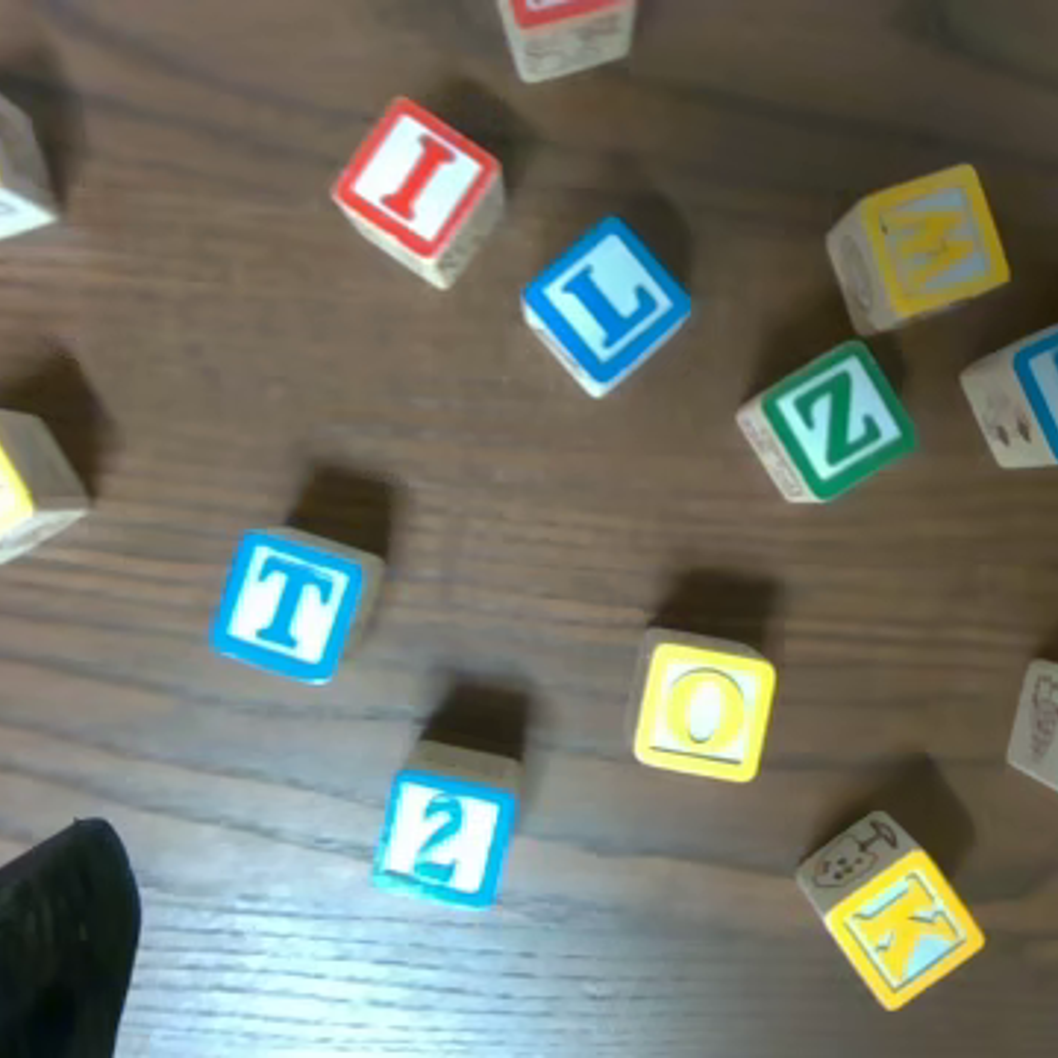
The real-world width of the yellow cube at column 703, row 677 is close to 3.1 centimetres.
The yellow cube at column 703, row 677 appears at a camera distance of 22.9 centimetres.
